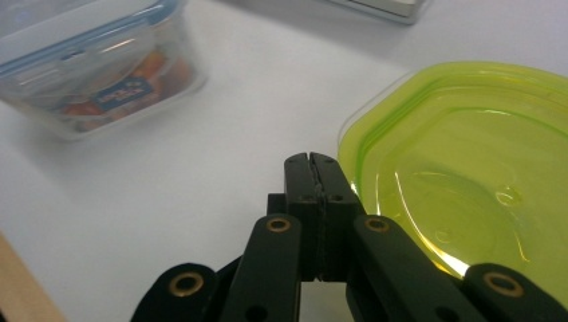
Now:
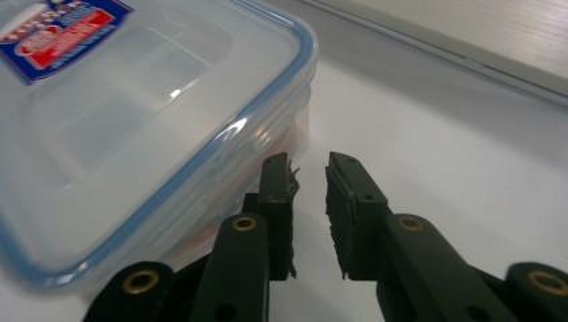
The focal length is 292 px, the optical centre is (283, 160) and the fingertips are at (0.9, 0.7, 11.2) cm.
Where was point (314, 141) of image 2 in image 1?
[211, 82]
